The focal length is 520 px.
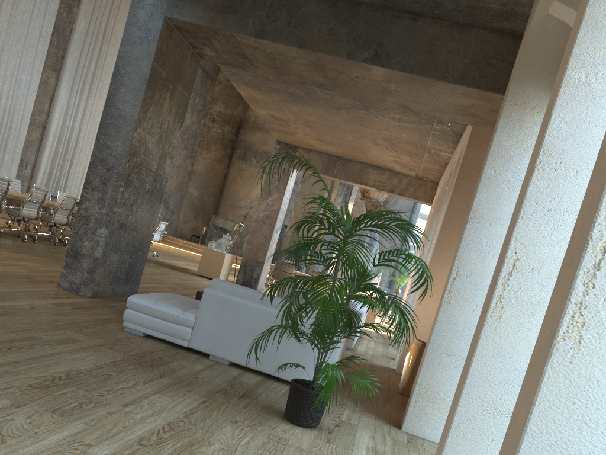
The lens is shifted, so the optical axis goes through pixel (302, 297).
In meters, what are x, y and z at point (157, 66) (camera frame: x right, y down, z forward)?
(-1.65, -2.63, 5.90)

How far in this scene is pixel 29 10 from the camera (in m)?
14.4

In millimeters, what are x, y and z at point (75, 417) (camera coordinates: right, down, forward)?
(-1186, 622, 2710)

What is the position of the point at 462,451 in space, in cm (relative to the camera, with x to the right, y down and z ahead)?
(72, 69, 234)

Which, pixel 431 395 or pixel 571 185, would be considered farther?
pixel 431 395

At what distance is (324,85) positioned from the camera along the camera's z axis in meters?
6.46

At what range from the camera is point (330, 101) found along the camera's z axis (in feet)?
29.3

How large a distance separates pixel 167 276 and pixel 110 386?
7.59 m

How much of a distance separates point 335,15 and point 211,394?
4155mm

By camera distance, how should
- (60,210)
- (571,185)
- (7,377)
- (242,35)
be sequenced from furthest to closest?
(60,210) → (242,35) → (7,377) → (571,185)

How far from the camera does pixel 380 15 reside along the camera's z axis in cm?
538

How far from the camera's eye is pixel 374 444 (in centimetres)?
373

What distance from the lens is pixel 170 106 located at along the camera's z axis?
21.1 feet

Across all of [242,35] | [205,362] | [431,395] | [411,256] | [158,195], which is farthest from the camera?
[158,195]

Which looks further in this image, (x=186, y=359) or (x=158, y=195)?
(x=158, y=195)

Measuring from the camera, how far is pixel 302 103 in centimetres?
955

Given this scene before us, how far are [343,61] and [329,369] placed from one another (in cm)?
369

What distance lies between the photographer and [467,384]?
2.33 m

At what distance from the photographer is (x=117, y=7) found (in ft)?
59.0

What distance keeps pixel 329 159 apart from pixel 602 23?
36.9 ft

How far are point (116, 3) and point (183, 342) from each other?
57.7 ft

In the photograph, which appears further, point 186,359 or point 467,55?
point 467,55

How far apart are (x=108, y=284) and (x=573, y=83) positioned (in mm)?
5419
